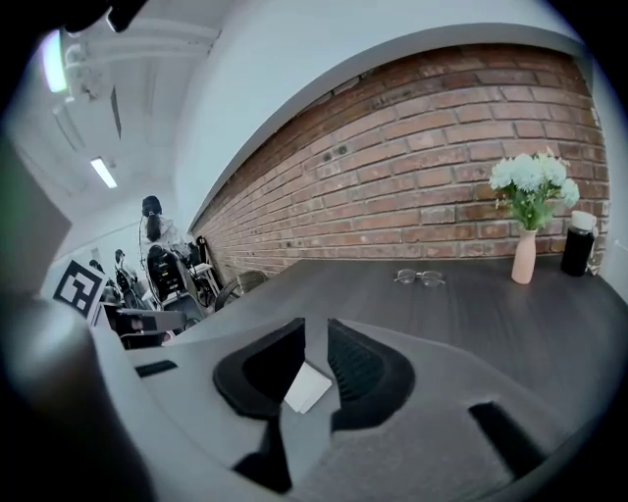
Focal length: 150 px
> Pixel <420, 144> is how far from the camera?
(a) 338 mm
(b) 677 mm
(a) 338 mm
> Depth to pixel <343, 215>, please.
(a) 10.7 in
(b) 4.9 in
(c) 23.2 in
(c) 23.2 in
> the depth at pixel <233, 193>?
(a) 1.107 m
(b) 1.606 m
(a) 1.107 m
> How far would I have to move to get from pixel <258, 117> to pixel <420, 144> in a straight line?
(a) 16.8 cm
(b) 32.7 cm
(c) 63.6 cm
(c) 63.6 cm
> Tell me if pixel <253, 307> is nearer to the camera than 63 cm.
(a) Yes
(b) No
(a) Yes
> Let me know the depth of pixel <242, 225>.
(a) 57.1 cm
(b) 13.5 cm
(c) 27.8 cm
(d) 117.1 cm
(d) 117.1 cm
